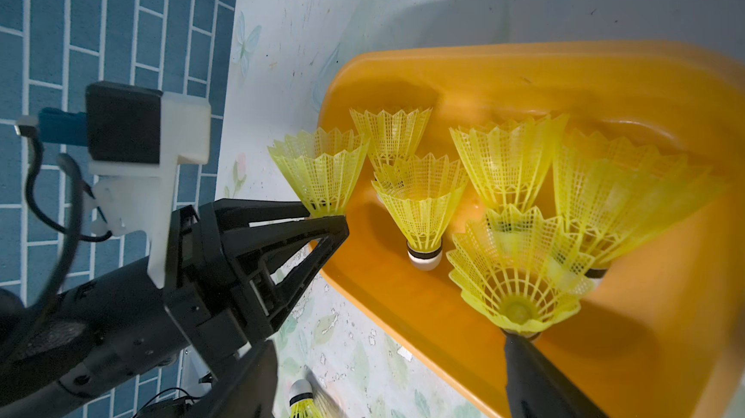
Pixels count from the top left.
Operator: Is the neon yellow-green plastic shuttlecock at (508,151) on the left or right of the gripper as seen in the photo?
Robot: right
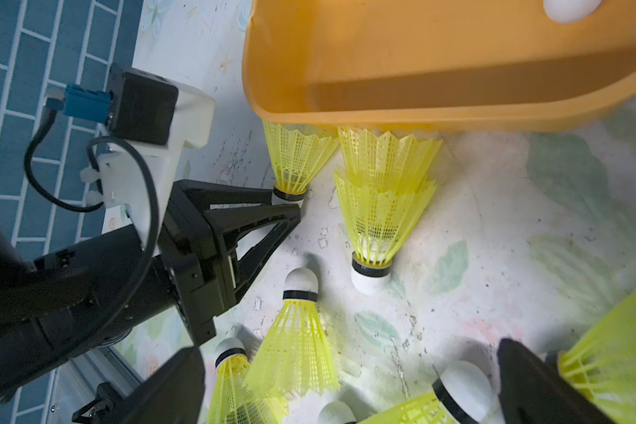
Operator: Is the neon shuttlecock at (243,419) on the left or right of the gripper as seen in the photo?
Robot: left
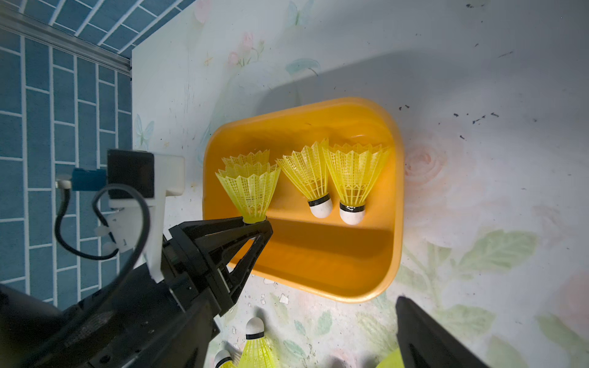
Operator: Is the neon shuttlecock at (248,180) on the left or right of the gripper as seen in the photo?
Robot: left
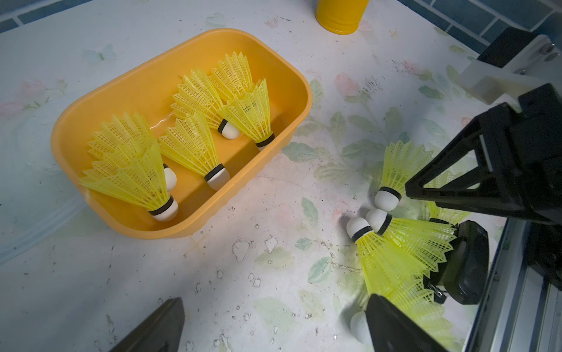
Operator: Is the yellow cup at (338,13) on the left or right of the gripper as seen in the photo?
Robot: right
